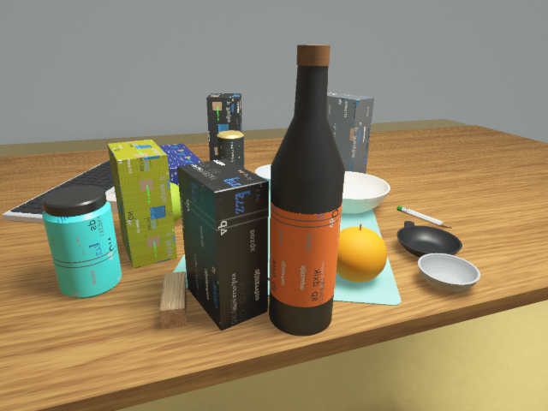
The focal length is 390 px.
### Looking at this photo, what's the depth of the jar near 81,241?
0.459 metres

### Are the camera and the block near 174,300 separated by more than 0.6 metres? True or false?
false

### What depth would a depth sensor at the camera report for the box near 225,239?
0.398 metres

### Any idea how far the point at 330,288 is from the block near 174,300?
0.179 metres

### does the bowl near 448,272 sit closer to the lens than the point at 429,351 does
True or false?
true

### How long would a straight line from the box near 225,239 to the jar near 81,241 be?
0.188 metres

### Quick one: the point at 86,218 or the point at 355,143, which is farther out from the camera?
the point at 355,143

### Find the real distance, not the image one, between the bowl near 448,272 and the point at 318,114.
0.333 metres

